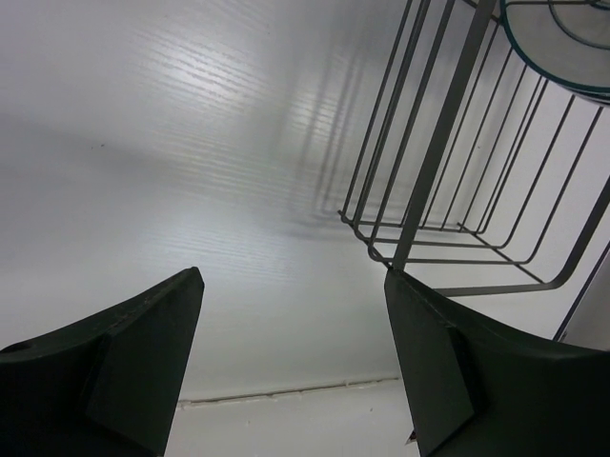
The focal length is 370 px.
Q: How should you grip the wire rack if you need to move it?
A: Close the fingers around a sturdy bar and move it slowly.
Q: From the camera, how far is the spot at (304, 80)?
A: 0.275 m
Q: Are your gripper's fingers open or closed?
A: Open
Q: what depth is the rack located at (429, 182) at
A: 0.219 m
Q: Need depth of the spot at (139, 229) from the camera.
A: 0.255 m
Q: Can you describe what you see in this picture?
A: A dark wire rack stands on a shiny pale surface, with part of a round, dark-rimmed item at the upper right and two black gripper fingers at the bottom.
